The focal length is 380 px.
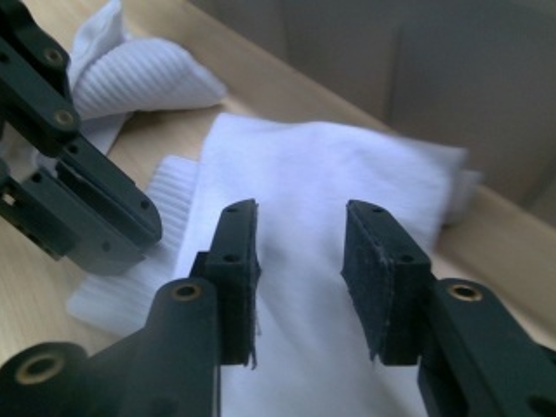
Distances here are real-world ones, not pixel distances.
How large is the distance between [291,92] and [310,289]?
0.366 ft

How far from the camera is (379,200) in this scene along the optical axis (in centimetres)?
10.2

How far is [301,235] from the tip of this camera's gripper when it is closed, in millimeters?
12

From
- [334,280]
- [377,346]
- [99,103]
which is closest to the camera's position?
[377,346]

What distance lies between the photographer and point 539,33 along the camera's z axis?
88 millimetres

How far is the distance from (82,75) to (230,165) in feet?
0.286

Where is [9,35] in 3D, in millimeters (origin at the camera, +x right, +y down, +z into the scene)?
(-85, -55, 116)

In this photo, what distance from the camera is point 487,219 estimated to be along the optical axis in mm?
132

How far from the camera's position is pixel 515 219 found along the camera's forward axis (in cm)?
13.0

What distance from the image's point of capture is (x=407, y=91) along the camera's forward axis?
5.28 inches

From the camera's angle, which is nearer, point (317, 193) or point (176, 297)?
point (176, 297)

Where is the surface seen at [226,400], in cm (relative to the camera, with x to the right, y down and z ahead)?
(-1.2, 4.6, 9.0)

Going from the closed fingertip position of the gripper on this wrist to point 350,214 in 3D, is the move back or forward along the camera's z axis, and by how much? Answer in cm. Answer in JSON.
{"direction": "back", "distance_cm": 2.5}

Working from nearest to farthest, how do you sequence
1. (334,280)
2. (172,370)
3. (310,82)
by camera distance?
(172,370)
(334,280)
(310,82)

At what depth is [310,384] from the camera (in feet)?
0.290

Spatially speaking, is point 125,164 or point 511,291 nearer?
point 511,291

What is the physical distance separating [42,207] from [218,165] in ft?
0.166

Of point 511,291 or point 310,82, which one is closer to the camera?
point 511,291

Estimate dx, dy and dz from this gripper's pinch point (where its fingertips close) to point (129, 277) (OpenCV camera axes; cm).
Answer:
(-6.0, 1.8, 2.2)

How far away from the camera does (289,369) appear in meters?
0.090

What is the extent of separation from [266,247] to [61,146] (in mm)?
74

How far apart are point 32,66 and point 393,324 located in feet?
0.431

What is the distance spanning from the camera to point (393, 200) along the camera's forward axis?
102mm

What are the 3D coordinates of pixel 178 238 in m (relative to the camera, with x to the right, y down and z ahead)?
(-0.035, 0.011, 0.130)

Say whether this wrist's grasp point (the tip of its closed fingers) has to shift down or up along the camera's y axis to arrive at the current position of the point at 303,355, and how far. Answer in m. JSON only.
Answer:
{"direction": "down", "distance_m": 0.029}

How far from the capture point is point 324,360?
90mm

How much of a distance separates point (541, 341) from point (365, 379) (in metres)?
0.060
